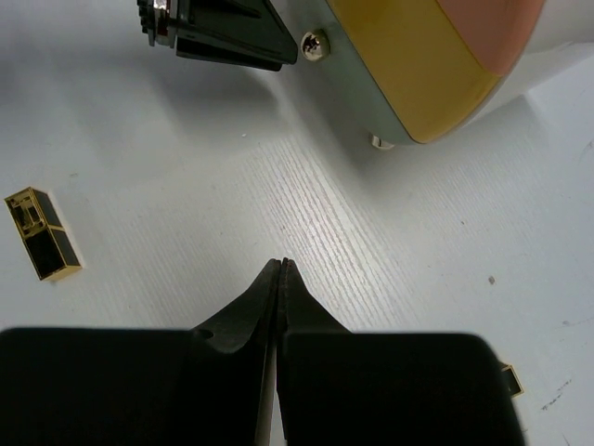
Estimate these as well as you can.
The spot at column 279, row 408 is at a depth of 60 mm.
In this image, the depth of the spot at column 67, row 93 is roughly 325 mm.
The spot at column 370, row 73 and the spot at column 482, row 129 sit about 160 mm from each other.
By my estimate, the spot at column 503, row 181 is 328 mm from the camera.
